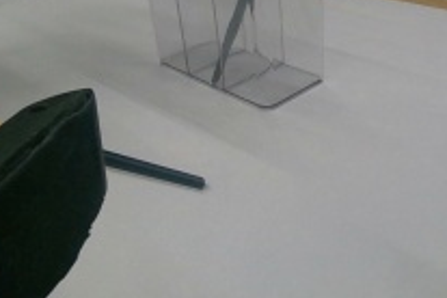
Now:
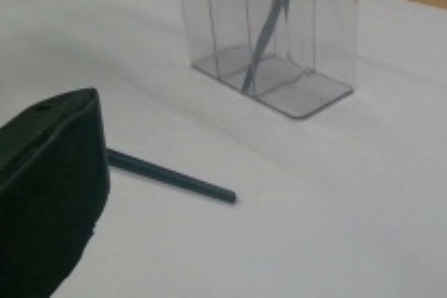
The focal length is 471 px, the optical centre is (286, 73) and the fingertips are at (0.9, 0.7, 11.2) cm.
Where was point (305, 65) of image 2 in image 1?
[273, 58]
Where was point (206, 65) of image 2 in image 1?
[175, 62]
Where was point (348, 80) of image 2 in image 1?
[317, 71]
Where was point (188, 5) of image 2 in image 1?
out of view
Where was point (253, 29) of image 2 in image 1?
[220, 21]
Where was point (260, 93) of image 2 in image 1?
[229, 86]
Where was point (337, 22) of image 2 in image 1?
[304, 14]
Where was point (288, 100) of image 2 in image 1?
[257, 91]
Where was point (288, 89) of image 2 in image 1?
[256, 81]
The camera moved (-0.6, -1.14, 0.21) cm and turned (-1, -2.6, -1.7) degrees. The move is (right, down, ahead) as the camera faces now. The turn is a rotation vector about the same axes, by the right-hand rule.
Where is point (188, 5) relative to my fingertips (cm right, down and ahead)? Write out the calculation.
Same point in image 1: out of view, so can't triangulate
Estimated depth ~ 34.7 cm
Right of the camera = (x - centre x) * depth / focal length = (188 - 286) * 34.7 / 471 = -7.2 cm
Down from the camera = (y - centre y) * depth / focal length = (5 - 73) * 34.7 / 471 = -5.0 cm
Offset = (right, down, depth) - fingertips = (-7.2, -5.0, 34.7) - (0.9, 0.7, 11.2) = (-8.1, -5.7, 23.5) cm
Would the fingertips close on that exact spot? no
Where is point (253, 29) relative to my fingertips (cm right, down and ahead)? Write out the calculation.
Same point in image 1: (220, 21)
Lens distortion: small
Corrected for the turn = (220, 21) rotated by (1, 2.6, 1.7) degrees = (243, 11)
Parallax in y = 11 - 29 = -18 px
Pixels from centre = 11 - 73 = -62 px
Depth = (focal length * move down - pixels from centre * move ahead) / parallax = (471 * (-1.14) - (-62) * 0.21) / (-18) = (-536.94 - (-13.02)) / (-18) = -523.92 / (-18) = 29.1 cm
Right of the camera = (x - centre x) * depth / focal length = (253 - 286) * 29.1 / 471 = -2.0 cm
Down from the camera = (y - centre y) * depth / focal length = (29 - 73) * 29.1 / 471 = -2.7 cm
Offset = (right, down, depth) - fingertips = (-2.0, -2.7, 29.1) - (0.9, 0.7, 11.2) = (-2.9, -3.4, 17.9) cm
Would the fingertips close on that exact spot? no
